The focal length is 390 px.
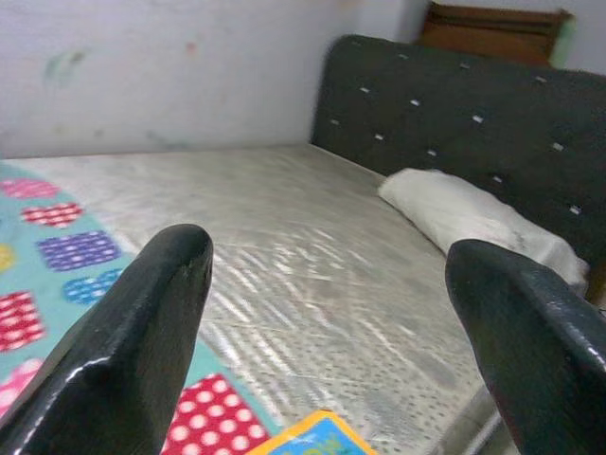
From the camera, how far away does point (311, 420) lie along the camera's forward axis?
54.3 centimetres

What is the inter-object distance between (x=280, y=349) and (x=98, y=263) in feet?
1.328

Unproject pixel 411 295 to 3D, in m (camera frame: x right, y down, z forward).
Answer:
(0.237, 0.156, 0.879)

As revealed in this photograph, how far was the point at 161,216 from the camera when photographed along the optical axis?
39.08 inches

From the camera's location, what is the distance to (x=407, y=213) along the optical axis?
4.197 feet

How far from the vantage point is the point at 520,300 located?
73mm

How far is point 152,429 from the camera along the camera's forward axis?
0.068m

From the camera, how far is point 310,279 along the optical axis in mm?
854

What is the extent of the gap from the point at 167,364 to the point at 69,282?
2.457 ft

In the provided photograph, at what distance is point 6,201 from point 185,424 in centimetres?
72.7

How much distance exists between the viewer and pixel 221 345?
652mm

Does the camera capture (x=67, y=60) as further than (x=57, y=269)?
Yes

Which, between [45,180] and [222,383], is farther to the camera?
[45,180]

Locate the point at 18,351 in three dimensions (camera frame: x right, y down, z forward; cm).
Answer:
(-41.3, 17.8, 55.1)

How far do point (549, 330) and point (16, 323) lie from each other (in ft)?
2.397

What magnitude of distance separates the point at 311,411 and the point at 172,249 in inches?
21.36

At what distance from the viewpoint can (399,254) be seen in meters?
1.046

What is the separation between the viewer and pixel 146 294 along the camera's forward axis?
0.067m

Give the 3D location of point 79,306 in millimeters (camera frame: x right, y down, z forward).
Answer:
(-385, 135, 650)

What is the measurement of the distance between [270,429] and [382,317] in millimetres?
342

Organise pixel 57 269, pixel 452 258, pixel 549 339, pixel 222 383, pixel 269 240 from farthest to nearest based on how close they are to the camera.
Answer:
1. pixel 269 240
2. pixel 57 269
3. pixel 222 383
4. pixel 452 258
5. pixel 549 339

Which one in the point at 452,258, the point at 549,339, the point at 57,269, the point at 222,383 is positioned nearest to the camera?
the point at 549,339

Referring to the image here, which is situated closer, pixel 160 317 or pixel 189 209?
pixel 160 317
